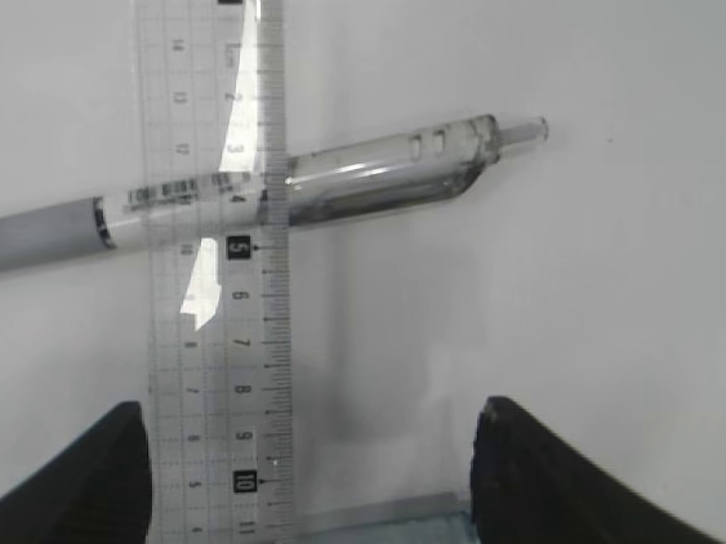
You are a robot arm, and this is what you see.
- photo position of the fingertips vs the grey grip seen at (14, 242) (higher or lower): lower
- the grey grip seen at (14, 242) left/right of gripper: left
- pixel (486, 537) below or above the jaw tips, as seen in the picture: below
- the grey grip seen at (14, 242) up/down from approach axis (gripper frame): up 0.03m
